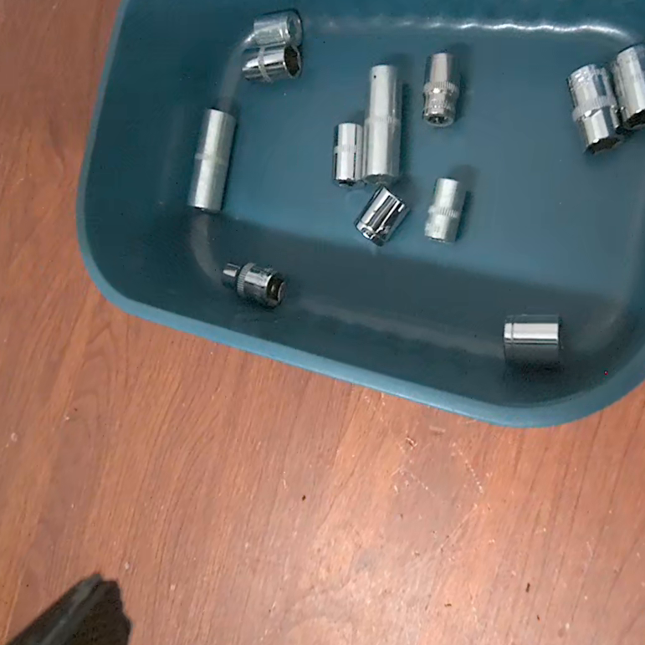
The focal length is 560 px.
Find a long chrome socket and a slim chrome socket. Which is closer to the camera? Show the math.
Long chrome socket: pixel (384, 123), depth ≈ 24.8 cm
Slim chrome socket: pixel (212, 161), depth ≈ 28.6 cm
Compare the depths: 24.8 < 28.6
Closer to the camera: long chrome socket
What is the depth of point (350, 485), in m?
0.254
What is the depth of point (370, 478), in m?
0.250
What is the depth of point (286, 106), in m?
0.283
